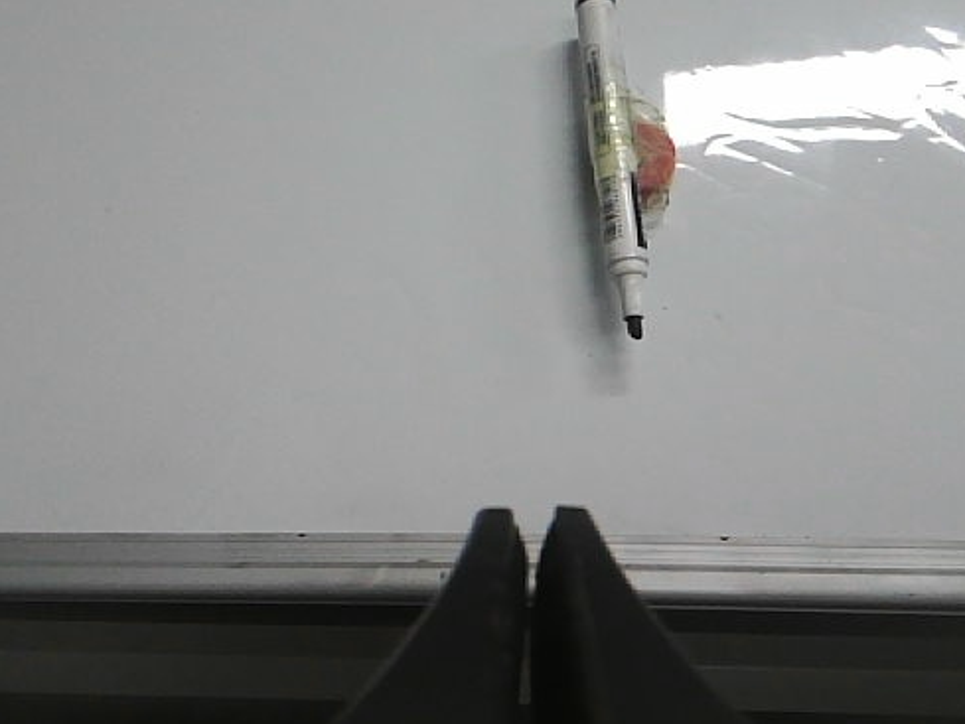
Operator: how much to nudge the hand left or right for the whiteboard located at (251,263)
In cm, please.
Robot: left: 9.8
Operator: To center the gripper on the white marker, go left or right?
Robot: right
Operator: Tell me whether the jaws would still fall short of the whiteboard once pushed 10 cm along their axis.
Robot: Yes.
Operator: What is the vertical displacement of the white marker from the gripper axis in the gripper's frame, in cm?
Robot: up: 1.4
